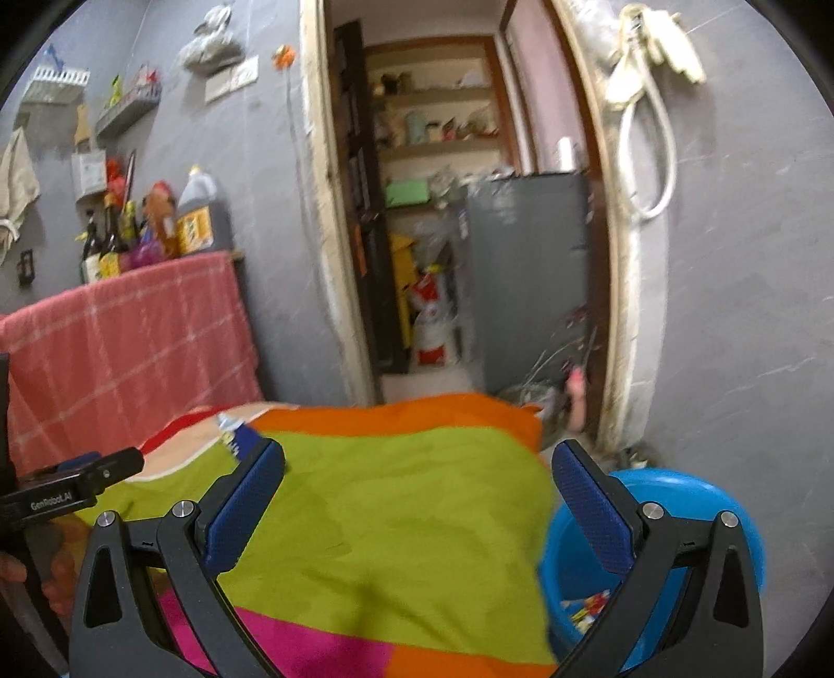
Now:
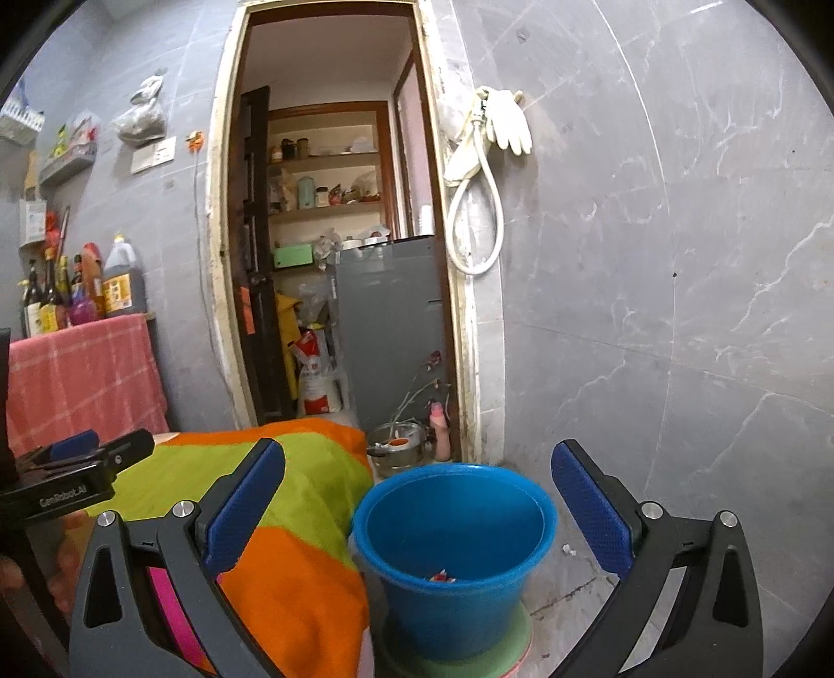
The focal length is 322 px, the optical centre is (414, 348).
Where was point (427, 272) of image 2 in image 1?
[570, 213]
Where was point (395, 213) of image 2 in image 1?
[518, 150]
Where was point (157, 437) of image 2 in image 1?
[233, 413]
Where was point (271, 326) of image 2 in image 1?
[384, 268]
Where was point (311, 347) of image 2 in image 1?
[430, 291]
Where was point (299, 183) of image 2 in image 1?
[407, 118]
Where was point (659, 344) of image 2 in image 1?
out of view
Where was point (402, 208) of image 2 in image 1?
[525, 145]
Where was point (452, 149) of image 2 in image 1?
[606, 70]
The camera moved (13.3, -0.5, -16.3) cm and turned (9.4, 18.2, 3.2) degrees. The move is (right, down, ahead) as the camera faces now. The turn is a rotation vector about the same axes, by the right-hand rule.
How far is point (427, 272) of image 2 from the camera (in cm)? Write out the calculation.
In image 1: (570, 213)
Lens distortion: too large to triangulate
Estimated depth: about 129.5 cm
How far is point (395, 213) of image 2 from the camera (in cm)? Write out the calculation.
In image 1: (518, 150)
Lens distortion: too large to triangulate
Estimated depth: about 199.3 cm
